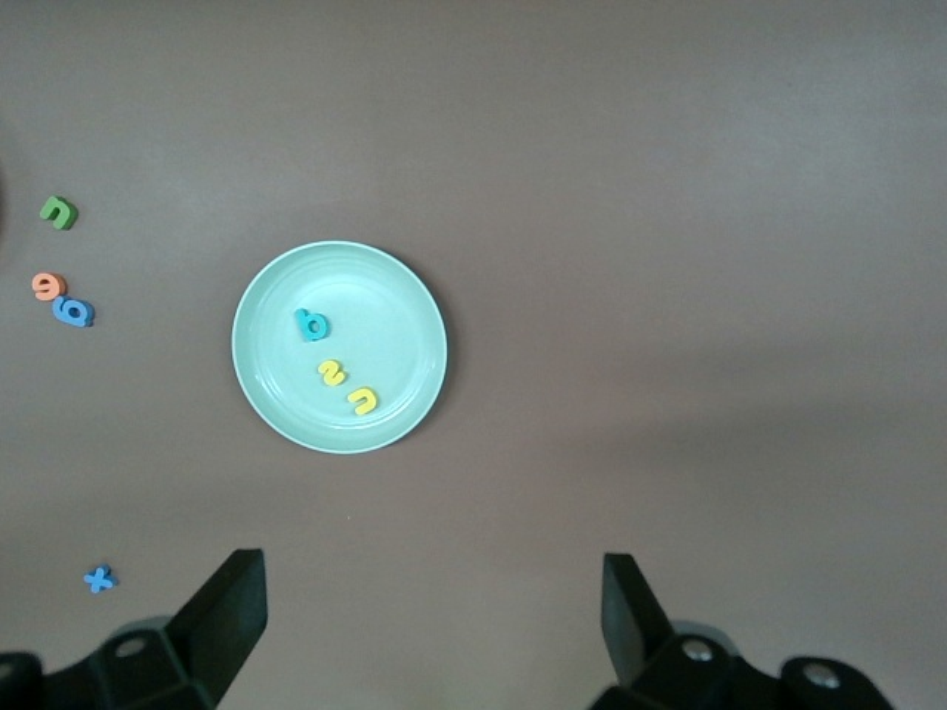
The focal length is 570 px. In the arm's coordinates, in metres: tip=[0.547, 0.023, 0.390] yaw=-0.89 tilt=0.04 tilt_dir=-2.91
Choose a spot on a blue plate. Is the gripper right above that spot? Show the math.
Blue plate: pixel (386, 339)
Spot straight below the gripper: (469, 356)
Gap right in the picture ≈ -0.077 m
Gap up in the picture ≈ 0.019 m
Picture right, in the arm's axes = (cos(yaw), sin(yaw)) = (cos(-0.89), sin(-0.89)) = (0.629, -0.777)
Picture up, in the arm's axes = (-sin(yaw), cos(yaw)) = (0.777, 0.629)
Move = gap right * picture right + gap up * picture up = -0.077 * (0.629, -0.777) + 0.019 * (0.777, 0.629) = (-0.034, 0.072) m
Goal = tip + move = (0.547, 0.023) + (-0.034, 0.072) = (0.513, 0.095) m
Length of the move = sqrt((-0.034)^2 + 0.072^2) = 0.080 m
Lined up (within 0.02 m)? 0.080 >= 0.02, so no
